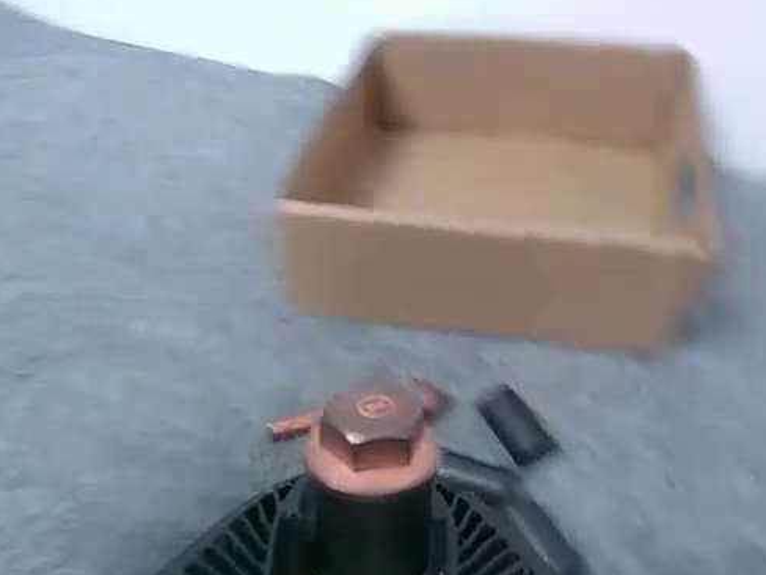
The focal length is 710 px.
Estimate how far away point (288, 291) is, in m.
0.373
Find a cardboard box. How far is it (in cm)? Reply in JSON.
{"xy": [490, 184], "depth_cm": 42.9}
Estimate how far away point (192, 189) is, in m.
0.433
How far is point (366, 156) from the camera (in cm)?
44.7
